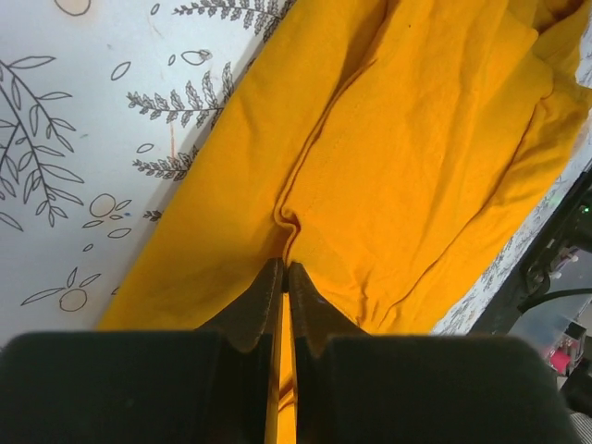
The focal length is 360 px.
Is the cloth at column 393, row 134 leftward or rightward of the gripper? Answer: Right.
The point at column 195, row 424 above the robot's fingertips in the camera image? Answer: No.
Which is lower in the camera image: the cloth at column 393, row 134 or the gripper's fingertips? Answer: The gripper's fingertips.
